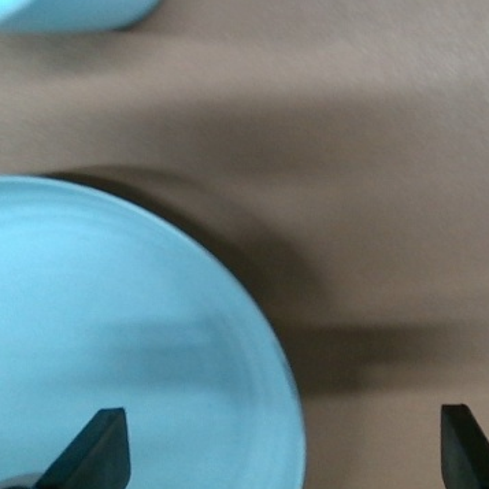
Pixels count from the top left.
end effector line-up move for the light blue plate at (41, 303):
10.4 cm to the left, 1.9 cm up
